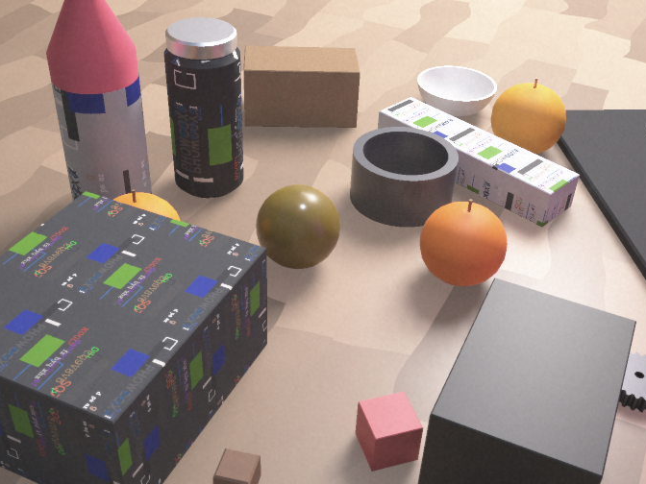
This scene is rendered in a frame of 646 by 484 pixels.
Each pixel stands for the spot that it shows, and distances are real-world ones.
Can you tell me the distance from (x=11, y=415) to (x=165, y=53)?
1.086ft

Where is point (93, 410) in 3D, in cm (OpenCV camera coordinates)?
(-11.5, 8.5, 40.6)

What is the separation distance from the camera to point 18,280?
48.4cm

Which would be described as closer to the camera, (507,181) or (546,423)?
(546,423)

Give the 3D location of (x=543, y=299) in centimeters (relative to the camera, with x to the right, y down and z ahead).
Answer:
(13.1, 3.4, 46.8)

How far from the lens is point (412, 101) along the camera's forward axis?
31.85 inches

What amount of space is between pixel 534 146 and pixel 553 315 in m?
0.351

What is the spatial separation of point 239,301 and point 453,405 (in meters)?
0.164

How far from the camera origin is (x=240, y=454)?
18.40 inches

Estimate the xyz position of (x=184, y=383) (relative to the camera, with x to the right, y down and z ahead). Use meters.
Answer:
(-0.080, 0.082, 0.463)

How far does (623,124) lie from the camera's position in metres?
0.839

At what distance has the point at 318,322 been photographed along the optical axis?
593 mm

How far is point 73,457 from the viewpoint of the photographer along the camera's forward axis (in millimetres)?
436

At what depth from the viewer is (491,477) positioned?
0.400 metres

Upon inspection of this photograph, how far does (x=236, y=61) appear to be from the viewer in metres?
0.654

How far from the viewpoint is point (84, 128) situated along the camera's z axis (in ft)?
2.030

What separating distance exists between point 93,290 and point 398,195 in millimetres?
288

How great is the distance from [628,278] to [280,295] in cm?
28.6

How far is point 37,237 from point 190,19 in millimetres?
246
